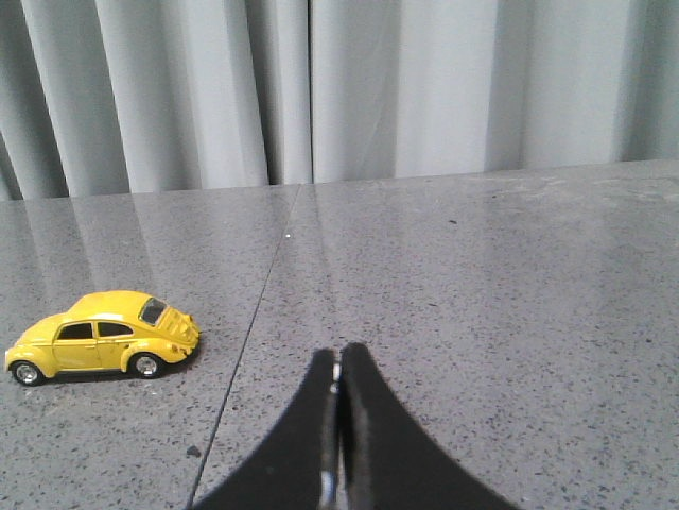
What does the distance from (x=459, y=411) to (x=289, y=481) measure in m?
0.205

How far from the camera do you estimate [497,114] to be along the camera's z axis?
67.0cm

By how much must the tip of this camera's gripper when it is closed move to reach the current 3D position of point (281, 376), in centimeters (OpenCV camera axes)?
(-3.3, 4.2, 17.4)

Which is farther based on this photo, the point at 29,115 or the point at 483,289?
the point at 29,115

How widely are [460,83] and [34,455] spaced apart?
1.925ft

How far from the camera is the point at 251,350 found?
0.319 metres

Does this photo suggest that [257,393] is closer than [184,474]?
No

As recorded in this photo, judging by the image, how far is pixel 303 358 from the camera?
0.306 metres

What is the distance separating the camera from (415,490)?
0.207 ft

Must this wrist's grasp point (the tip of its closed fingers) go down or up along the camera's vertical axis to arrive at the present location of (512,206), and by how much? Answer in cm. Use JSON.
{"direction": "up", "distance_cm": 6.9}

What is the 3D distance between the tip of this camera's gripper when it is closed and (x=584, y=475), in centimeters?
15.1

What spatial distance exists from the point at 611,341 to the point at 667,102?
50.1 cm

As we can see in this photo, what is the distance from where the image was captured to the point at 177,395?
0.925ft

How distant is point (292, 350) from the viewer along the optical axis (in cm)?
31.5

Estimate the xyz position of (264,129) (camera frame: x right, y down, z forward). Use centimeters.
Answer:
(-9.5, -15.1, 69.4)

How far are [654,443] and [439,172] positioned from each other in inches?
20.15

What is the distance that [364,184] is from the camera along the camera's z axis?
670 mm

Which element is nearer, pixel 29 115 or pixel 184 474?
pixel 184 474

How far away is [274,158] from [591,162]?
0.417m

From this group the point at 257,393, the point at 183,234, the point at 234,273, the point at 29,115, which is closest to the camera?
the point at 257,393

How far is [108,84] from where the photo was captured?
701 millimetres

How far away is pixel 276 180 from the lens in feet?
2.348

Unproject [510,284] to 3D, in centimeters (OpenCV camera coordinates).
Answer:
(12.5, 3.0, 37.6)

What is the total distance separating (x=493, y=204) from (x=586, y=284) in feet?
0.647

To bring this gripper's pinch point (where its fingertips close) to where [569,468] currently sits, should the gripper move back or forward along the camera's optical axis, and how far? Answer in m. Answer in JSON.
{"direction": "forward", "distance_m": 0.102}

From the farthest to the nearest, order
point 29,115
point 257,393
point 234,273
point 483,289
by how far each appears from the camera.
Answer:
point 29,115
point 234,273
point 483,289
point 257,393

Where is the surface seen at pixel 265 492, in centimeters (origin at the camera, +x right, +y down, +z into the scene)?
(-0.9, 3.0, 6.4)
